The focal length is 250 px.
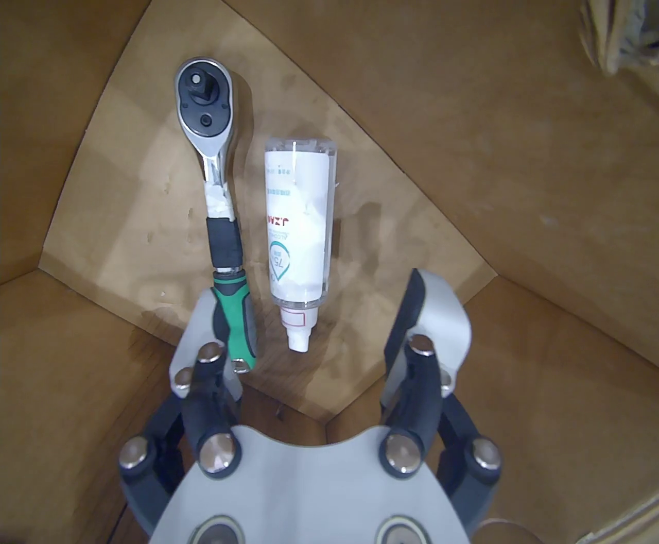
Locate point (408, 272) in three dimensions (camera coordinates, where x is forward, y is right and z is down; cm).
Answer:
(19.0, 6.6, 0.4)

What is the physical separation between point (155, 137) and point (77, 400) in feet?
0.540

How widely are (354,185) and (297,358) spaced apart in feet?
0.496

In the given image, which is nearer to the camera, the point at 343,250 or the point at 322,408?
the point at 343,250

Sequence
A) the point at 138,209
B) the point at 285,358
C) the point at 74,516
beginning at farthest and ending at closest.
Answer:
the point at 285,358 → the point at 138,209 → the point at 74,516

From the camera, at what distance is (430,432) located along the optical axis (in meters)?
0.063

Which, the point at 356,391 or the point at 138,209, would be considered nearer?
the point at 138,209

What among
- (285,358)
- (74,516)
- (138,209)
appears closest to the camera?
(74,516)

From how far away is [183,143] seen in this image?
0.149 meters

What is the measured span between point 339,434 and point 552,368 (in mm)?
182

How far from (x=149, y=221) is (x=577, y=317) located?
0.280m

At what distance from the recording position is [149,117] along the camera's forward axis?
0.143m

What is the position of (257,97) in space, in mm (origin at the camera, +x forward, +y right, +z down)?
(141, -38, -98)

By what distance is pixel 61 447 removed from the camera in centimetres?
11.9

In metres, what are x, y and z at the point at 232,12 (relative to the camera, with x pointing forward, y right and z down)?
(0.124, -0.048, -0.137)

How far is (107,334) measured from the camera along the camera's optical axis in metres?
0.181

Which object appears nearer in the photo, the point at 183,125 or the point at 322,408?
the point at 183,125

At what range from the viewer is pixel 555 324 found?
14.7 cm

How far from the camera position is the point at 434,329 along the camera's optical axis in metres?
0.087

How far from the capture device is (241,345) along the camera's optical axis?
173 millimetres

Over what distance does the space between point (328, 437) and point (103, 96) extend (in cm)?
31.7

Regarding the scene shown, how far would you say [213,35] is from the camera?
0.420 feet

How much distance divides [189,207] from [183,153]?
0.111ft
